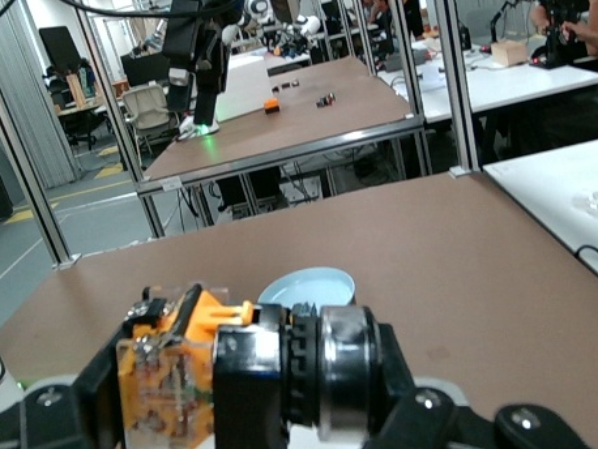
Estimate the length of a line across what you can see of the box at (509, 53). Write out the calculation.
Actual size ≈ 16.4 cm
Opposite edges: (492, 53), (526, 53)
Apparent size = 526 − 492 = 34 px
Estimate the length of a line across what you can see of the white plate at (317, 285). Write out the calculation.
Actual size ≈ 16.9 cm
Opposite edges: (267, 287), (354, 287)
Apparent size = 354 − 267 = 87 px
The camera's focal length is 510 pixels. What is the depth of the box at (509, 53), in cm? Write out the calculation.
Depth = focal length × actual size ÷ apparent size = 510 × 16.4 ÷ 34 = 246.0 cm
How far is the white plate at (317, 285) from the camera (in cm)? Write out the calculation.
Depth = focal length × actual size ÷ apparent size = 510 × 16.9 ÷ 87 = 99.1 cm
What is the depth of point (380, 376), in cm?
12.6
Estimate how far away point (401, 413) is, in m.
0.107
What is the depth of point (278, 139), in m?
2.178
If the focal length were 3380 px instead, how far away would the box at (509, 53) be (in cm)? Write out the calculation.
Depth = focal length × actual size ÷ apparent size = 3380 × 16.4 ÷ 34 = 1630.4 cm
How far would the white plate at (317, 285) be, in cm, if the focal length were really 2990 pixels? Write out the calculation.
Depth = focal length × actual size ÷ apparent size = 2990 × 16.9 ÷ 87 = 580.8 cm
